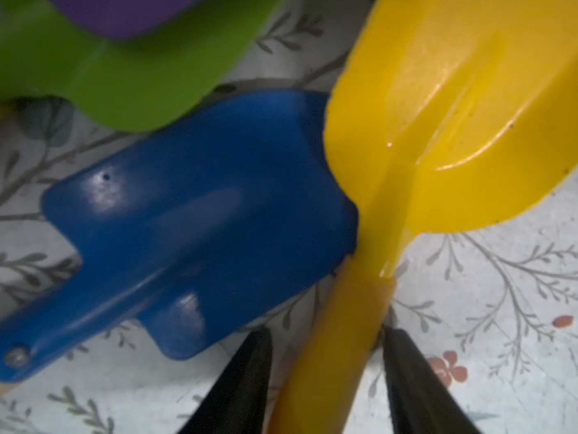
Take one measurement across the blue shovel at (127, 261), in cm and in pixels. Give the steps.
True size: about 5.9 cm
Edges: (81, 171), (178, 358)
Size in the image = sqrt((178 - 81)^2 + (358 - 171)^2) = 211 px
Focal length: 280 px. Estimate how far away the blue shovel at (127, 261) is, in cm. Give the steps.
Depth = focal length * true size / size in the image = 280 * 5.9 / 211 = 7.8 cm
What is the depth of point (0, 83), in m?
0.06
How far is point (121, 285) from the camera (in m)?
0.08
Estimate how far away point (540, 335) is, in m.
0.10
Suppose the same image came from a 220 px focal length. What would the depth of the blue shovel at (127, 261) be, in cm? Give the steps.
Depth = focal length * true size / size in the image = 220 * 5.9 / 211 = 6.2 cm
